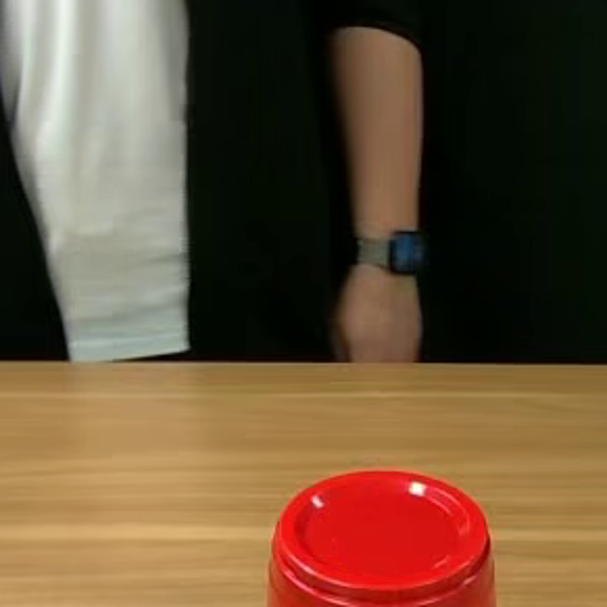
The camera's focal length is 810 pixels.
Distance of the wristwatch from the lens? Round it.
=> 66 cm, roughly.
